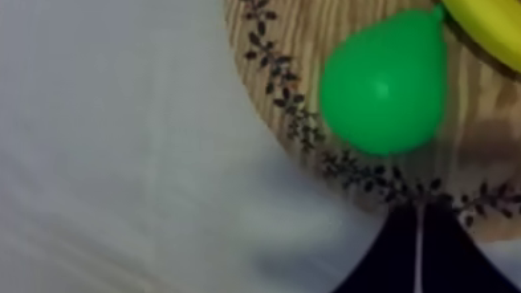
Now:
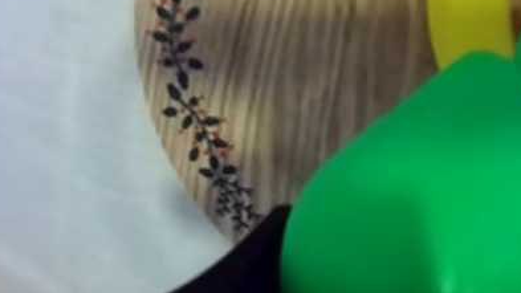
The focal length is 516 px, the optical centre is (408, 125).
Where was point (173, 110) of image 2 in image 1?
[253, 53]
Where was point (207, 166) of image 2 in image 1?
[280, 97]
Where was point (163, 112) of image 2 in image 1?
[245, 55]
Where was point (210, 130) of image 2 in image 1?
[283, 67]
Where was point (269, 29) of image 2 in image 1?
out of view
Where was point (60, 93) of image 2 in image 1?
[157, 59]
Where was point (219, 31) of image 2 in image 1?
out of view
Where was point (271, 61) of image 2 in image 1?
[330, 9]
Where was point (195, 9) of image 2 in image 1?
out of view
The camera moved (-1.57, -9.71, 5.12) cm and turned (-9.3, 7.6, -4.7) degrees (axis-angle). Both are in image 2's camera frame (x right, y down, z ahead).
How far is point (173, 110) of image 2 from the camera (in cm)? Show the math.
Match in image 1: (253, 53)
Lens distortion: too large to triangulate
Depth ≈ 23.7 cm
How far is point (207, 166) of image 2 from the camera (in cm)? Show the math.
Match in image 1: (280, 97)
Lens distortion: too large to triangulate
Depth ≈ 24.6 cm
